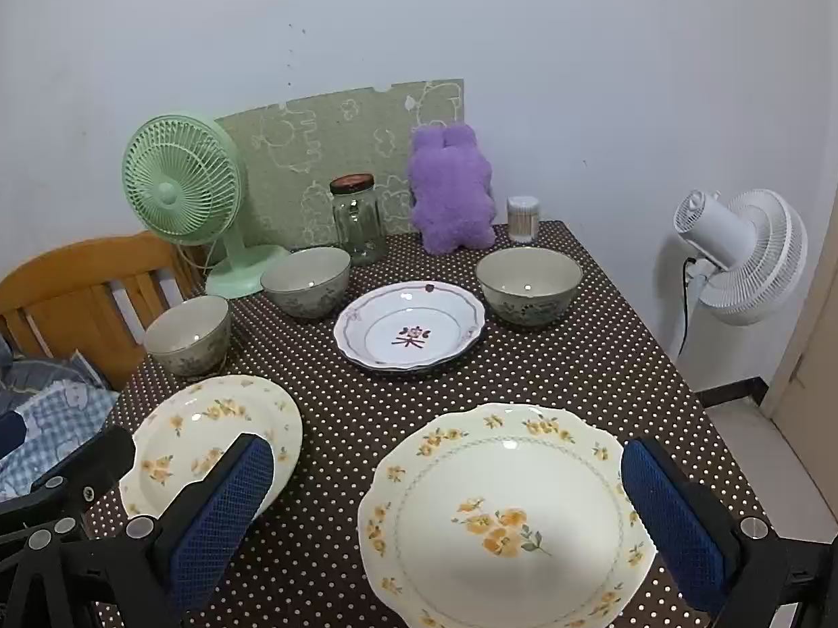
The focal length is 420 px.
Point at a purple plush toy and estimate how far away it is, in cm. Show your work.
Pixel: (449, 171)
Edges: (413, 191), (489, 185)
Apparent size = sqrt((489 - 413)**2 + (191 - 185)**2) = 76 px
Actual size ~ 12.1 cm
Distance from the camera = focal length * actual size / apparent size = 420 * 12.1 / 76 = 66.9 cm
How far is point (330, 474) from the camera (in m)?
0.36
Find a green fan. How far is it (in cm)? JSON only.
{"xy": [182, 173], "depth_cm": 45.0}
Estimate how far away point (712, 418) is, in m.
1.14
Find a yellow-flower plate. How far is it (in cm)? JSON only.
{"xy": [501, 533], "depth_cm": 27.8}
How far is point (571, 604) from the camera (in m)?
0.21
